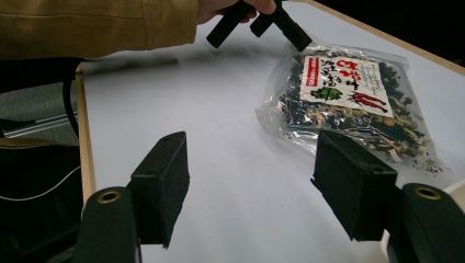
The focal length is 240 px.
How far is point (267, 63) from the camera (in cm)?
37.4
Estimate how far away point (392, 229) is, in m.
0.07
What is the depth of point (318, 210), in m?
0.20
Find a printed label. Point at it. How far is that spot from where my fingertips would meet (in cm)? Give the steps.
Where the fingertips would meet: pixel (251, 145), depth ≈ 11.2 cm
Printed label: pixel (341, 79), depth ≈ 30.2 cm
Ahead = object depth − fingertip depth = 30.2 − 11.2 = 19.0 cm
Right of the fingertips ≈ 13.0 cm
Down from the fingertips ≈ -7.3 cm
Total distance = √(ahead² + right² + down²) = √(19.0² + 13.0² + (-7.3)²) = 24.2 cm
